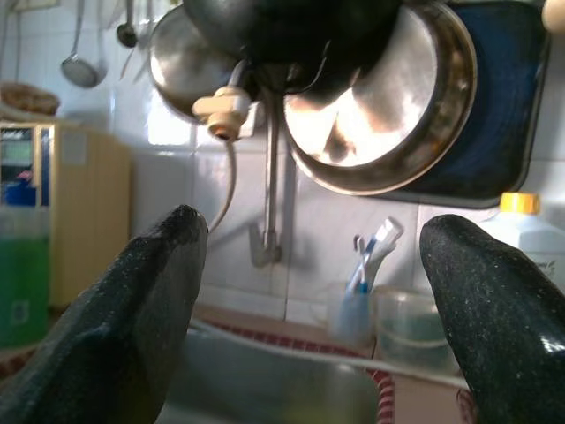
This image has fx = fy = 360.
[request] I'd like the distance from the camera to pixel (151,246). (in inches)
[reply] 2.8
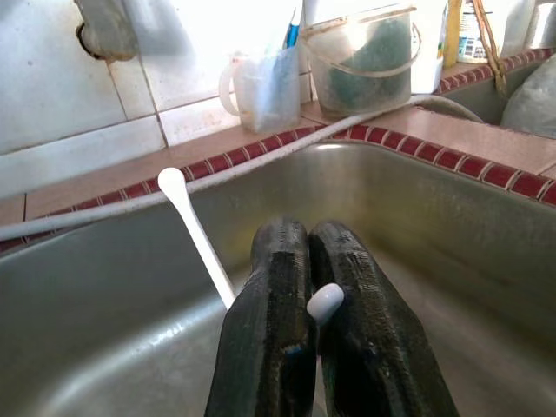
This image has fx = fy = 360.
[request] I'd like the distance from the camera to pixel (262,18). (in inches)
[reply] 13.7
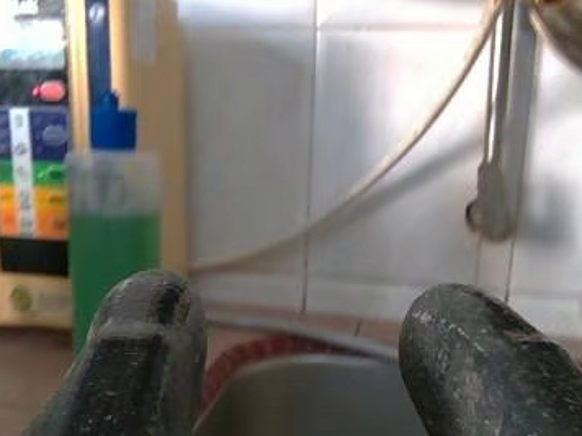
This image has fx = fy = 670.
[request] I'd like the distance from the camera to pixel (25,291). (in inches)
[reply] 20.1
